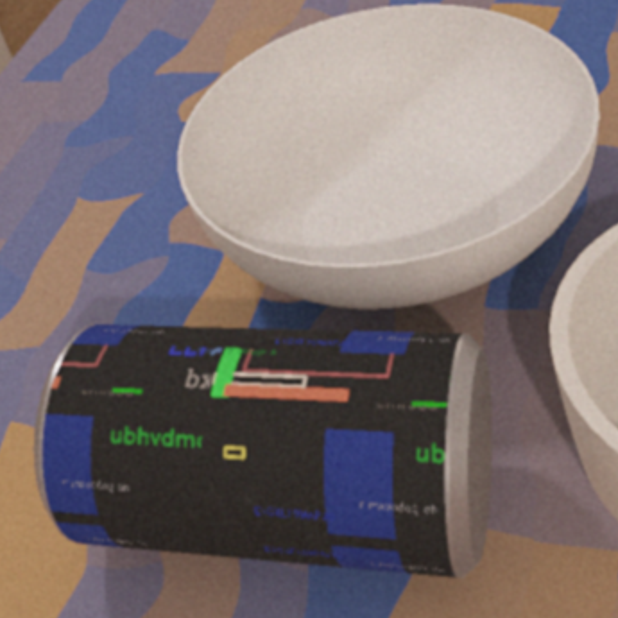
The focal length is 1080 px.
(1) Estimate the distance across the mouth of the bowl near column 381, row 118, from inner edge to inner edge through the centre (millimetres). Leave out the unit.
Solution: 149
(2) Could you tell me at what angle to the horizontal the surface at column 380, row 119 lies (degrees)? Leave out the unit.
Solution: 38
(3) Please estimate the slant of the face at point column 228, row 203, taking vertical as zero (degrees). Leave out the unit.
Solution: 41
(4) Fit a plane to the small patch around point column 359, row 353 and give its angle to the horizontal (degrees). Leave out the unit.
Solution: 14
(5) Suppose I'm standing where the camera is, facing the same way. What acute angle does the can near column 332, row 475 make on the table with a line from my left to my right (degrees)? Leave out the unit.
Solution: 11
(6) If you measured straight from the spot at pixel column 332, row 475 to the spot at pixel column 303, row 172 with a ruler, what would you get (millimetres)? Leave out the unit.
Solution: 189
